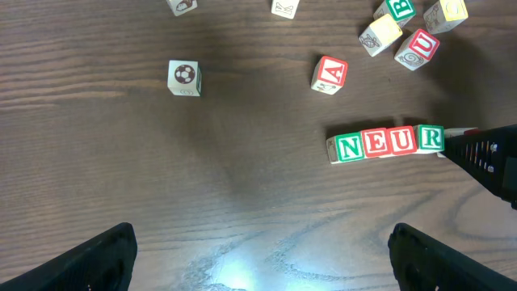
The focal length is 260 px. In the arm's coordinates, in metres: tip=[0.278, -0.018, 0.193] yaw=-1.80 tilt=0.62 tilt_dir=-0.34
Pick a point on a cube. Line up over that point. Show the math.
Cube: pixel (383, 31)
Where the gripper would land: (244, 203)
Gap right in the image: about 0.155 m
Gap up in the image: about 0.195 m
Image right, in the arm's axes = (cos(yaw), sin(yaw)) = (cos(-1.80), sin(-1.80)) = (-0.227, -0.974)
Image up, in the arm's axes = (-sin(yaw), cos(yaw)) = (0.974, -0.227)
Move = gap right * image right + gap up * image up = 0.155 * (-0.227, -0.974) + 0.195 * (0.974, -0.227) = (0.155, -0.195) m
Target = tip + move = (0.278, -0.018) + (0.155, -0.195) = (0.433, -0.213) m
Distance to move = sqrt(0.155^2 + (-0.195)^2) = 0.249 m
Lined up before the move (within 0.02 m)? 0.249 >= 0.02, so no
